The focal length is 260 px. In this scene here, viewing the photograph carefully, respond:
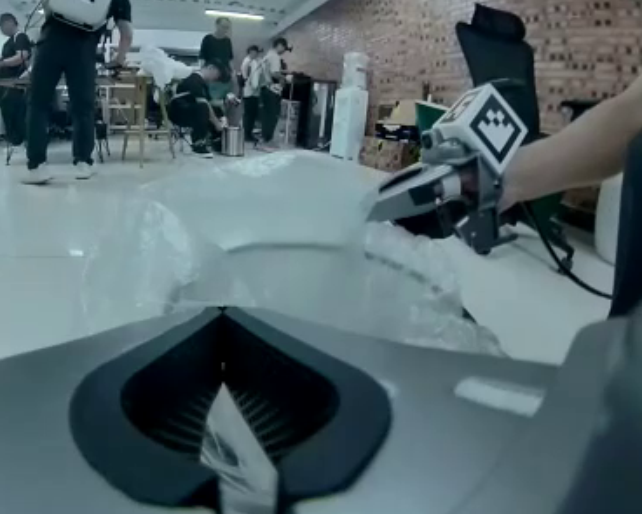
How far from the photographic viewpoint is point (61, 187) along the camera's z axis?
2.990 ft

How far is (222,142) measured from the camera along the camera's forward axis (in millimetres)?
2403

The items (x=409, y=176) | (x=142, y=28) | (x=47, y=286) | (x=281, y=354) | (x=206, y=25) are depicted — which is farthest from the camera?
(x=206, y=25)

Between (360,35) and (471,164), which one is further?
(360,35)

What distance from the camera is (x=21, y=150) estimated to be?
58.23 inches

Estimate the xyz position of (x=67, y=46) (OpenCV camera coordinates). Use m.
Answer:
(-1.266, -1.071, 0.637)

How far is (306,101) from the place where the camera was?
366.3cm

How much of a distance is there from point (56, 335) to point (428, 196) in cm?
61.8

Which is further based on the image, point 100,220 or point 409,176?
point 100,220

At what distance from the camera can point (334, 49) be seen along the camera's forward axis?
3231 millimetres

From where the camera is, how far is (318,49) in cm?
351.0

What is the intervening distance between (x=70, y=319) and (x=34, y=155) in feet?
4.192

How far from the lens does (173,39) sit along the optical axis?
3170 millimetres

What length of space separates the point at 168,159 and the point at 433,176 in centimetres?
229.3

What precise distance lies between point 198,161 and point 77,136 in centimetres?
106.4

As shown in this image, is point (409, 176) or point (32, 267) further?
point (32, 267)

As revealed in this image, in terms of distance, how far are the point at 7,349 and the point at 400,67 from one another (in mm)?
3514

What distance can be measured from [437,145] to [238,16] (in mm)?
5686

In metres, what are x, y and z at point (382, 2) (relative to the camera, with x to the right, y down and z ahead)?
(1.016, -2.890, 2.354)

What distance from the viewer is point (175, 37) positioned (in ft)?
10.406

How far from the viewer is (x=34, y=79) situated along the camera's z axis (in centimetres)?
60.0

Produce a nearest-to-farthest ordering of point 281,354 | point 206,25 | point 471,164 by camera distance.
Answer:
point 281,354, point 471,164, point 206,25

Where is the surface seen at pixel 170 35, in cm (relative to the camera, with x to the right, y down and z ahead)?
(-250.7, -401.3, 310.6)
